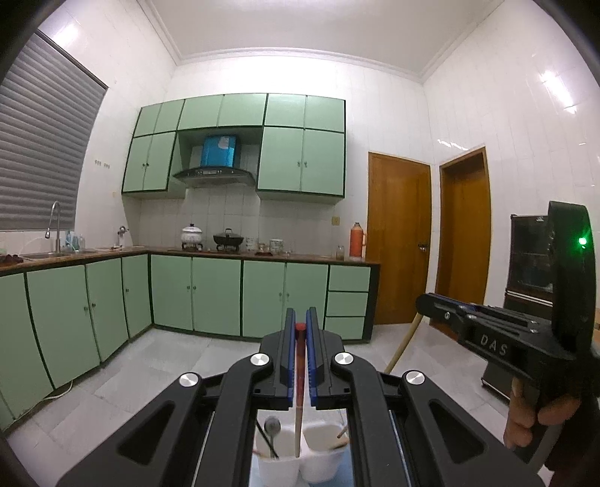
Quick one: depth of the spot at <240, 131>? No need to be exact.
approximately 78 in
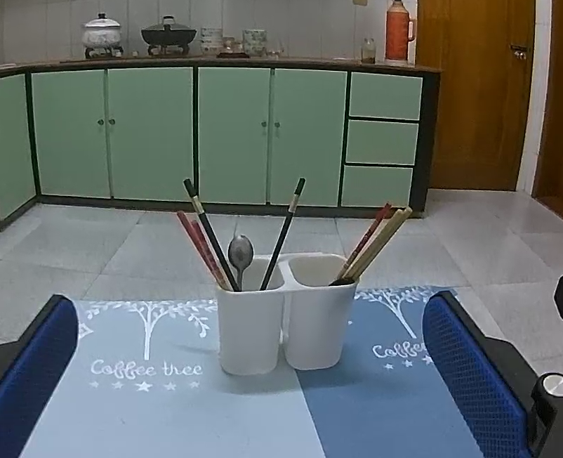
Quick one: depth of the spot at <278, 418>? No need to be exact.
approximately 17 in
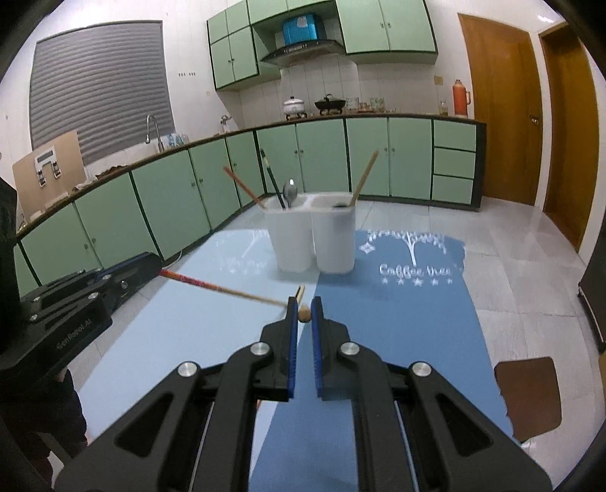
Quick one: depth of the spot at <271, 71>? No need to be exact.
approximately 77 in
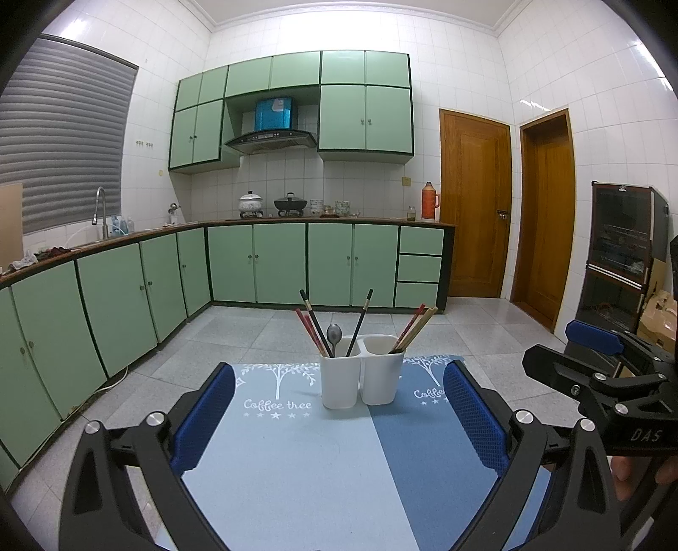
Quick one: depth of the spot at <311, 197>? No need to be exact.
approximately 96 in
